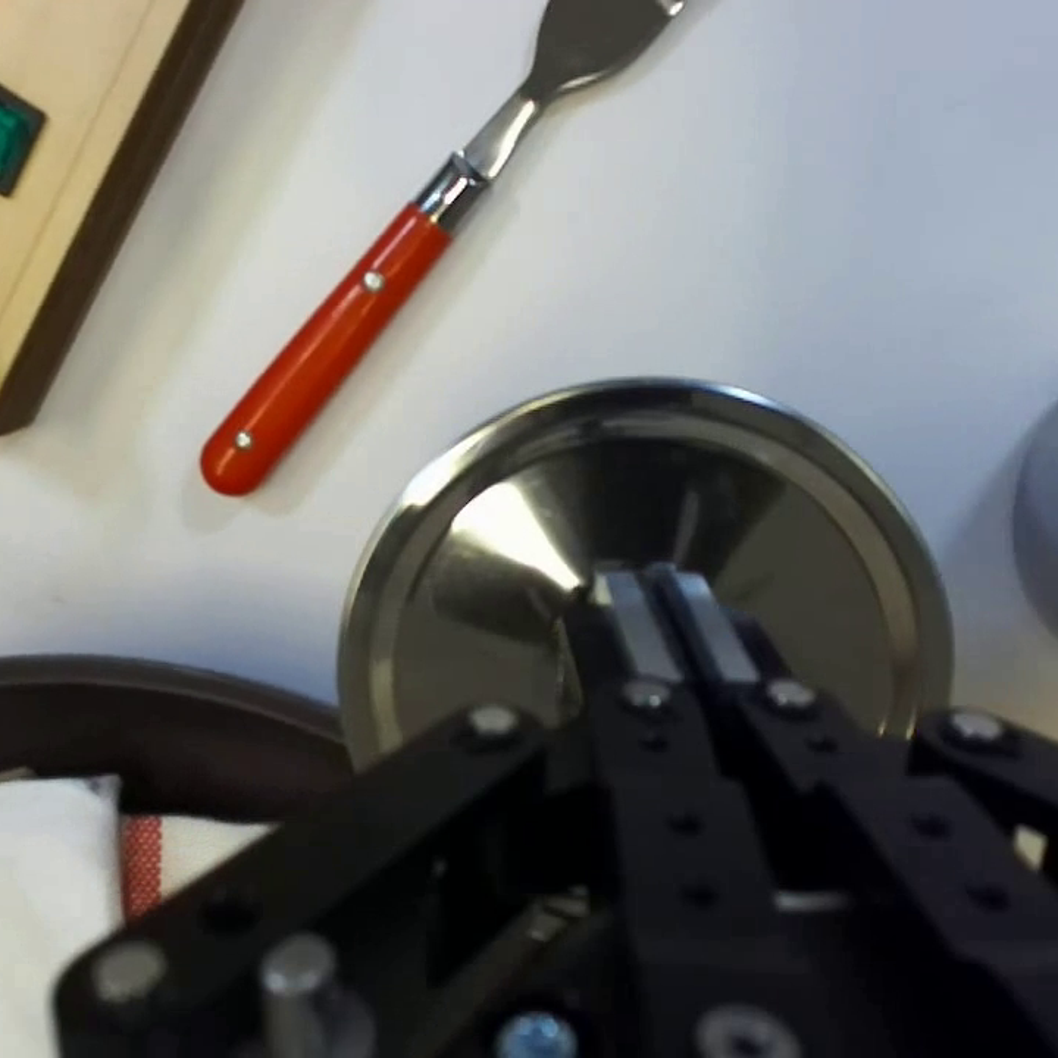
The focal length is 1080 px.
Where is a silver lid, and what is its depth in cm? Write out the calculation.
Pixel: (650, 506)
Endpoints: (353, 576), (927, 550)
Apparent size = sqrt((927 - 353)^2 + (576 - 550)^2) = 575 px
Actual size: about 9.4 cm
Distance = focal length * actual size / apparent size = 1080 * 9.4 / 575 = 17.7 cm
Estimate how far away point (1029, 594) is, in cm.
25.9
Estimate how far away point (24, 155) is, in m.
0.25
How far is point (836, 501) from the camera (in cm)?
17.5
